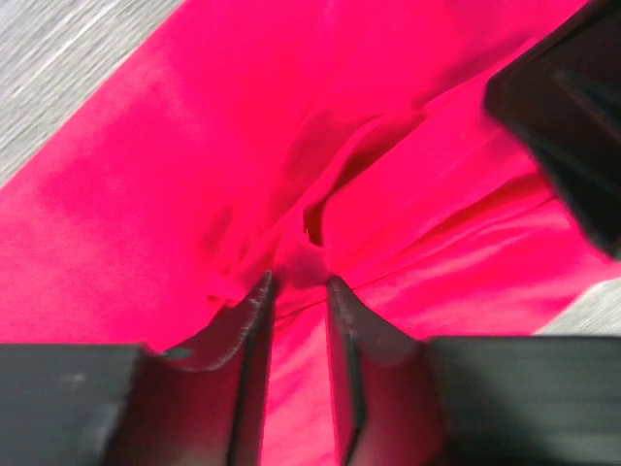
Where along the depth axis is point (85, 81), counting from the camera? Use a full sentence.
The distance from the camera to point (85, 81) is 0.160 m.
What's the depth to point (149, 310)? Use a full sentence.
The estimated depth of point (149, 310) from the camera is 0.176 m.
Which sits in front relative to the camera, point (539, 16) or point (555, 319)? Use a full sentence.
In the comparison between point (539, 16) and point (555, 319), the closer to the camera is point (539, 16).
Let me know the depth of point (279, 122). Use a full sentence.
From where the picture was taken, point (279, 122) is about 0.163 m away.
Tell me how far it is between point (555, 319) and point (85, 81). Use a full sentence.
The straight-line distance between point (555, 319) and point (85, 81) is 0.250 m.
From where this photo was taken, how far away is point (581, 38)? Use a full sentence.
As far as I can tell, point (581, 38) is 0.096 m from the camera.
